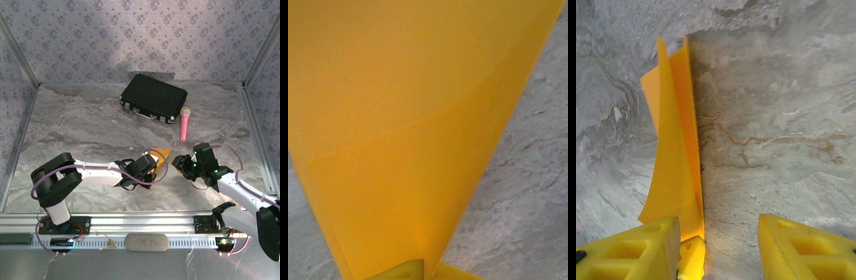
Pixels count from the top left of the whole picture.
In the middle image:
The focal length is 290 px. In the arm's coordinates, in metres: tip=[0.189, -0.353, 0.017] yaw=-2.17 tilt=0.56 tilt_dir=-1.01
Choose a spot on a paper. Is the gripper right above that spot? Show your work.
Paper: pixel (399, 123)
Going straight down, the gripper lands at: (420, 274)
Error right in the picture ≈ -0.007 m
Error up in the picture ≈ 0.048 m
Picture right, in the arm's axes = (cos(yaw), sin(yaw)) = (cos(-2.17), sin(-2.17)) = (-0.564, -0.826)
Picture up, in the arm's axes = (-sin(yaw), cos(yaw)) = (0.826, -0.564)
Move = error right * picture right + error up * picture up = -0.007 * (-0.564, -0.826) + 0.048 * (0.826, -0.564) = (0.044, -0.021) m
New position = tip + move = (0.189, -0.353) + (0.044, -0.021) = (0.233, -0.374) m
Distance to move = sqrt(0.044^2 + (-0.021)^2) = 0.049 m
Lined up (within 0.02 m)? 0.049 >= 0.02, so no
